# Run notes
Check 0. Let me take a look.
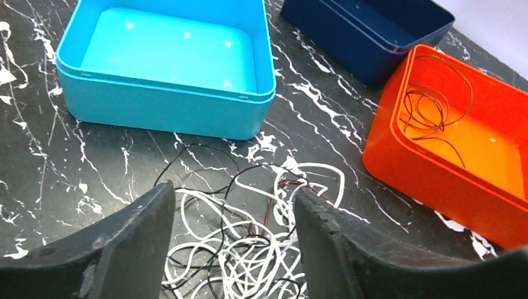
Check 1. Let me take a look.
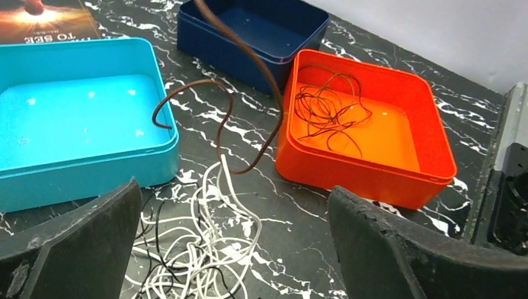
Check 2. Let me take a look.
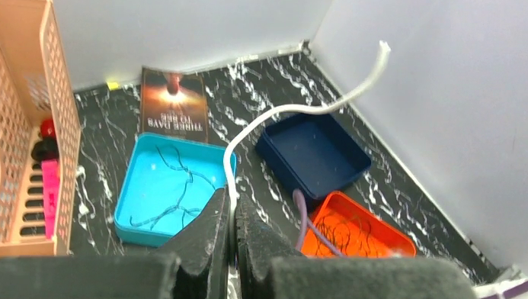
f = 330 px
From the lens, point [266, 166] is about 0.695 m away.
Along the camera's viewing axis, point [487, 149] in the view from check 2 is 0.700 m out.
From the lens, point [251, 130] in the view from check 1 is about 0.420 m away.
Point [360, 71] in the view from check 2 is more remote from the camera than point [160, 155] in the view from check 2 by 0.272 m.
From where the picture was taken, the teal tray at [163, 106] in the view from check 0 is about 0.275 m away.
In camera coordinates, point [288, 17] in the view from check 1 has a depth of 0.582 m.
